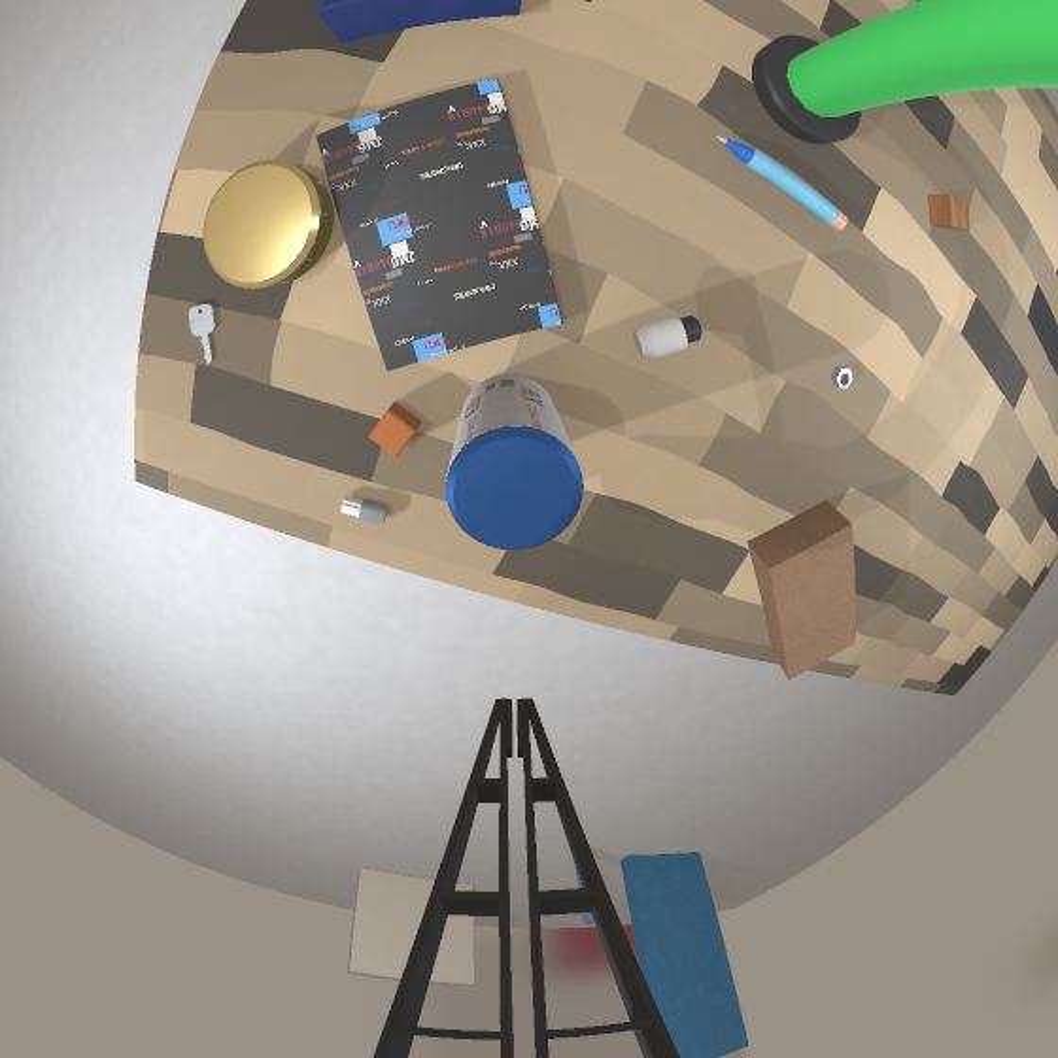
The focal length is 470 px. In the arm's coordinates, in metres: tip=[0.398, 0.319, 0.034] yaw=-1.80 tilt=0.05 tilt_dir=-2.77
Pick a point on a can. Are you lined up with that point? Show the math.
Can: at (512, 467)
Going straight down, the gripper lands at: (504, 499)
Offset right in the image ≈ 0.004 m
Offset up in the image ≈ 0.015 m
Image right, in the arm's axes = (cos(yaw), sin(yaw)) = (cos(-1.80), sin(-1.80)) = (-0.227, -0.974)
Image up, in the arm's axes = (-sin(yaw), cos(yaw)) = (0.974, -0.227)
Move = offset right * image right + offset up * image up = 0.004 * (-0.227, -0.974) + 0.015 * (0.974, -0.227) = (0.014, -0.007) m
Target = tip + move = (0.398, 0.319) + (0.014, -0.007) = (0.412, 0.312) m
Length of the move = sqrt(0.014^2 + (-0.007)^2) = 0.016 m
Lined up (within 0.02 m)? 0.016 < 0.02, so yes
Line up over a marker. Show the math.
Marker: at (788, 184)
Going straight down, the gripper lands at: (504, 499)
Offset right in the image ≈ 0.195 m
Offset up in the image ≈ 0.189 m
Image right, in the arm's axes = (cos(yaw), sin(yaw)) = (cos(-1.80), sin(-1.80)) = (-0.227, -0.974)
Image up, in the arm's axes = (-sin(yaw), cos(yaw)) = (0.974, -0.227)
Move = offset right * image right + offset up * image up = 0.195 * (-0.227, -0.974) + 0.189 * (0.974, -0.227) = (0.140, -0.233) m
Target = tip + move = (0.398, 0.319) + (0.140, -0.233) = (0.538, 0.086) m
Length of the move = sqrt(0.140^2 + (-0.233)^2) = 0.272 m
Lined up before the move (within 0.02 m)? 0.272 >= 0.02, so no
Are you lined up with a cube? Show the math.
Cube: at (395, 429)
Going straight down, the gripper lands at: (504, 499)
Offset right in the image ≈ -0.071 m
Offset up in the image ≈ 0.003 m
Image right, in the arm's axes = (cos(yaw), sin(yaw)) = (cos(-1.80), sin(-1.80)) = (-0.227, -0.974)
Image up, in the arm's axes = (-sin(yaw), cos(yaw)) = (0.974, -0.227)
Move = offset right * image right + offset up * image up = -0.071 * (-0.227, -0.974) + 0.003 * (0.974, -0.227) = (0.019, 0.068) m
Target = tip + move = (0.398, 0.319) + (0.019, 0.068) = (0.417, 0.387) m
Length of the move = sqrt(0.019^2 + 0.068^2) = 0.071 m
Lined up (within 0.02 m)? 0.071 >= 0.02, so no
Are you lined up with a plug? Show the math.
Plug: at (365, 509)
Going straight down, the gripper lands at: (504, 499)
Offset right in the image ≈ -0.104 m
Offset up in the image ≈ -0.061 m
Image right, in the arm's axes = (cos(yaw), sin(yaw)) = (cos(-1.80), sin(-1.80)) = (-0.227, -0.974)
Image up, in the arm's axes = (-sin(yaw), cos(yaw)) = (0.974, -0.227)
Move = offset right * image right + offset up * image up = -0.104 * (-0.227, -0.974) + (-0.061) * (0.974, -0.227) = (-0.036, 0.115) m
Target = tip + move = (0.398, 0.319) + (-0.036, 0.115) = (0.362, 0.434) m
Length of the move = sqrt((-0.036)^2 + 0.115^2) = 0.121 m
Lined up (within 0.02 m)? 0.121 >= 0.02, so no
